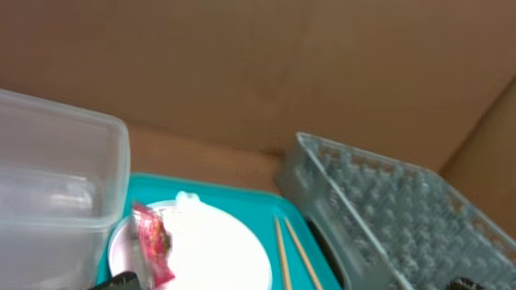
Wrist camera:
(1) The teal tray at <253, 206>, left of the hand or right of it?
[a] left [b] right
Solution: a
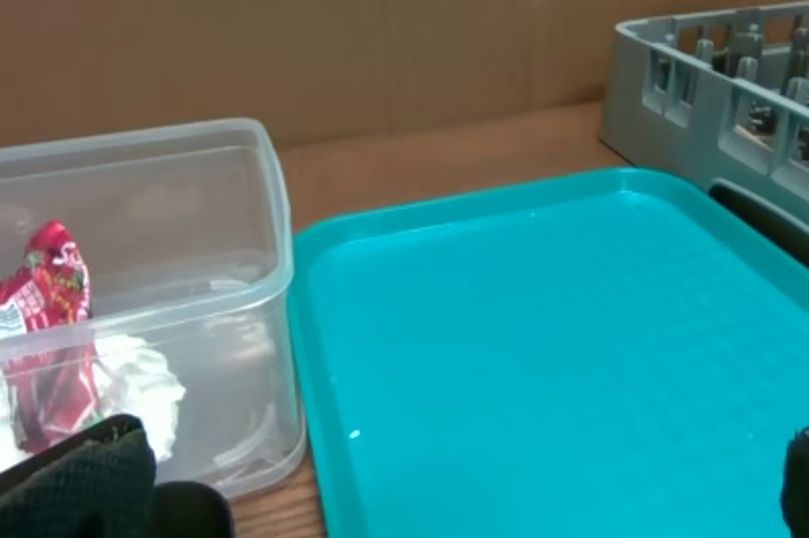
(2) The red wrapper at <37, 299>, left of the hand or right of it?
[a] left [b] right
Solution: a
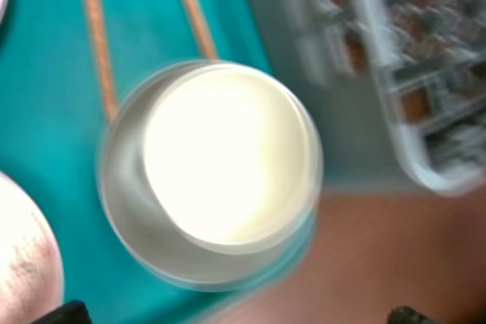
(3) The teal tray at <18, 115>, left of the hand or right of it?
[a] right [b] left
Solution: b
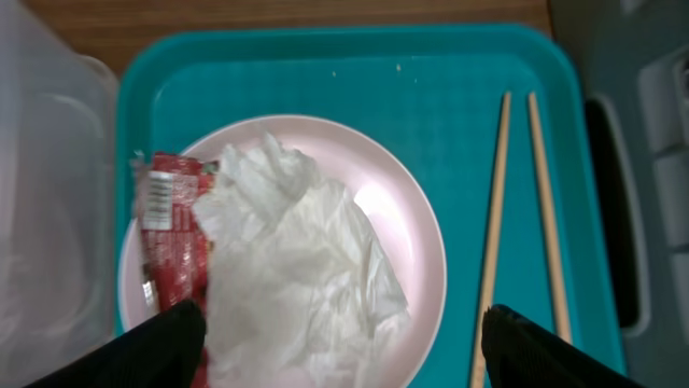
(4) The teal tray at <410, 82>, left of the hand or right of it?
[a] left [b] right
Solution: b
